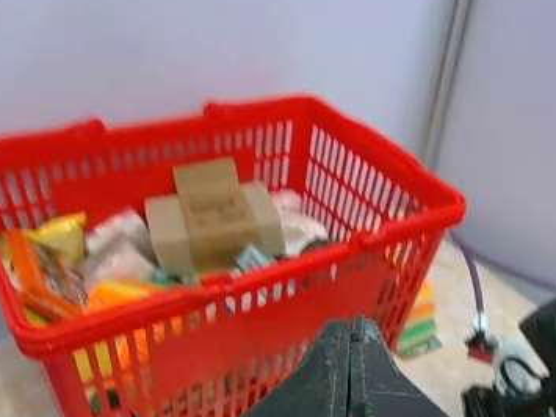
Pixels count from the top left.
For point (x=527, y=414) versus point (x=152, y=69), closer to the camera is point (x=527, y=414).
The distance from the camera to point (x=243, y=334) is fifty-seven centimetres.
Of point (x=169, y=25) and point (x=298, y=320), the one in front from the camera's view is point (x=298, y=320).
